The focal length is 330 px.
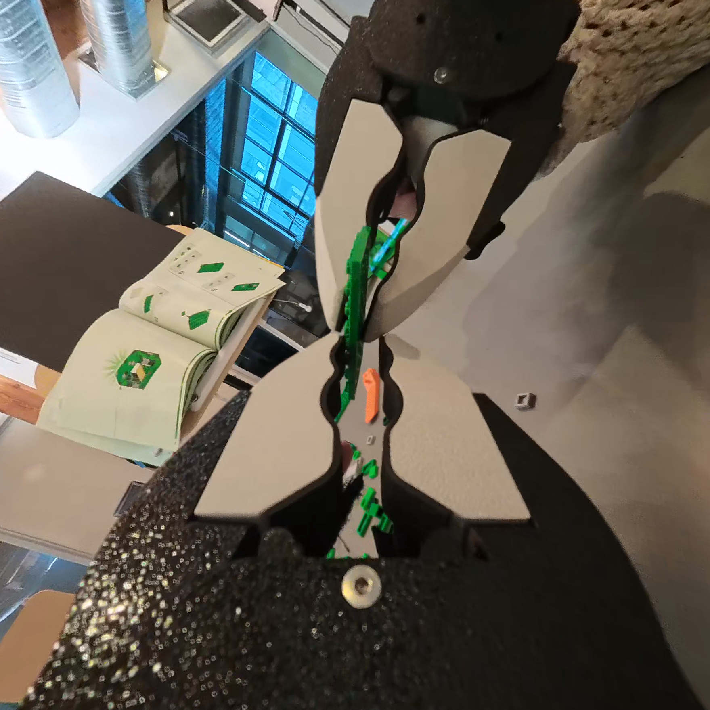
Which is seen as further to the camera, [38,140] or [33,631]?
[38,140]

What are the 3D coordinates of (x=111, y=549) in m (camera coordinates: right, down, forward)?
(-0.043, 0.034, 0.058)

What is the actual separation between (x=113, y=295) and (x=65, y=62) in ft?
11.659

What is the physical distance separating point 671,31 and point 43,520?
429.1 cm

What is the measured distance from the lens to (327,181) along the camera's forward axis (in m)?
0.135

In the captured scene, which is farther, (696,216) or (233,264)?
(233,264)

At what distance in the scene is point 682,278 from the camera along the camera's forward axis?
129mm

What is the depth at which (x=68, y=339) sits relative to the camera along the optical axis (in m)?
0.481

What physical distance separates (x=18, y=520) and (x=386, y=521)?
413.1 cm

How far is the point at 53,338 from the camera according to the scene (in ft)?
1.568

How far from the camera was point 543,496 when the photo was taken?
0.066 m

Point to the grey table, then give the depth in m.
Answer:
[558,392], 0.152 m

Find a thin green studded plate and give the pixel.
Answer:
(354,275)

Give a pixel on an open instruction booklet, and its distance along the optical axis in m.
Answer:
(151, 350), 0.448 m

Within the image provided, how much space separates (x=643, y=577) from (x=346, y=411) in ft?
1.032

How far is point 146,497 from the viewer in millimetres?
66

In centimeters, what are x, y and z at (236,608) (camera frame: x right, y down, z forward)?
(-1.7, 3.7, 4.7)

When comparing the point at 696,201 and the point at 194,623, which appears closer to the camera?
the point at 194,623

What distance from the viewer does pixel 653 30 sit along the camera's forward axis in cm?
15.4

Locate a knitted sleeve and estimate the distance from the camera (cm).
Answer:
[650,35], 15.6 cm

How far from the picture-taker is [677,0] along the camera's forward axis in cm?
14.6
